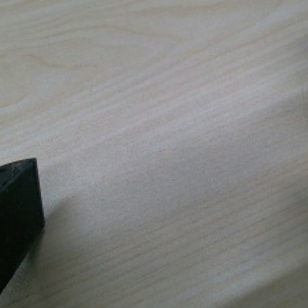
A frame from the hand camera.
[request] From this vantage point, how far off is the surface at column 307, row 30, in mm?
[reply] That's 135 mm.
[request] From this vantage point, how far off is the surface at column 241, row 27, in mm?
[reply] That's 137 mm.
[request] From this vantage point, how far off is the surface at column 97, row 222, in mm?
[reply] That's 99 mm.
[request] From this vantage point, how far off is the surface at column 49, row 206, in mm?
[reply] That's 102 mm.
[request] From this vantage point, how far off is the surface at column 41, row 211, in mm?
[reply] That's 91 mm.
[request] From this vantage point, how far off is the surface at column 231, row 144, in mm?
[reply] That's 110 mm.
